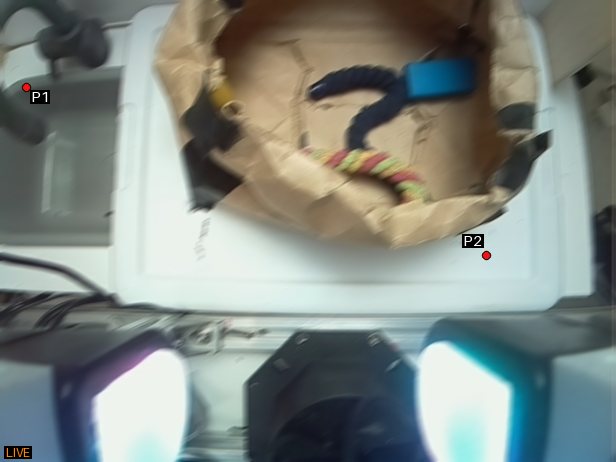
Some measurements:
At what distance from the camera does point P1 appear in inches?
approx. 13.1 inches
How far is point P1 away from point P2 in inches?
approx. 20.7 inches
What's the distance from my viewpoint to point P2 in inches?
approx. 11.4 inches
